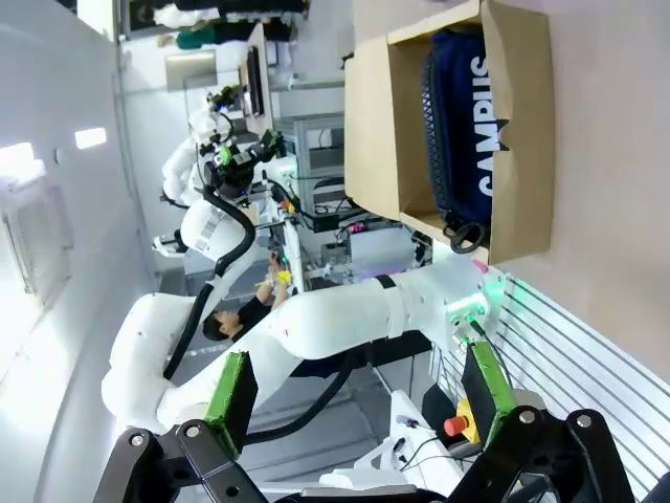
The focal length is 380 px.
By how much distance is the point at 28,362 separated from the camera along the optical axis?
2.037 metres

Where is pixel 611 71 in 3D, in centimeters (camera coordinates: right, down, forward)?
(22.3, -15.1, 22.2)

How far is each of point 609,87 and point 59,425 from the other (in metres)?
3.349

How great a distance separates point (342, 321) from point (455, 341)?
7.66 inches

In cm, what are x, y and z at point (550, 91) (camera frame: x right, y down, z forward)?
(18.6, -14.4, 27.1)

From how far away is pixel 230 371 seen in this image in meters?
0.121

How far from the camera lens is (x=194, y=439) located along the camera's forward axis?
0.288 ft

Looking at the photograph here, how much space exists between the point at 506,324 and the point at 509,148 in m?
0.421

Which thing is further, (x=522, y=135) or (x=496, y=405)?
(x=522, y=135)

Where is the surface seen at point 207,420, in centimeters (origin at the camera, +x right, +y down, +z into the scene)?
(-3.6, 4.5, 9.7)

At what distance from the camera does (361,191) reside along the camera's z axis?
510 mm

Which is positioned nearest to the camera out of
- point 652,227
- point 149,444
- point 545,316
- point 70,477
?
point 149,444

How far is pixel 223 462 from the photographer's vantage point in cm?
8.2

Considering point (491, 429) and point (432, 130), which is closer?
point (491, 429)

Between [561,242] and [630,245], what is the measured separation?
0.077m

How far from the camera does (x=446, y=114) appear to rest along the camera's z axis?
12.57 inches

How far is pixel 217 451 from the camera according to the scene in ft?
0.279

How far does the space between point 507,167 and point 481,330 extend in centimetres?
36.5

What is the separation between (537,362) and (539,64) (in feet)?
1.536

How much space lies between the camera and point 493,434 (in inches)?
3.77

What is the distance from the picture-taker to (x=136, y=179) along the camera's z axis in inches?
173.28

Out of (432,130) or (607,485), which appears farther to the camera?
(432,130)

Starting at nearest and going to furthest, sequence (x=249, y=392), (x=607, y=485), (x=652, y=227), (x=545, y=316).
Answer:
(x=607, y=485) → (x=249, y=392) → (x=652, y=227) → (x=545, y=316)
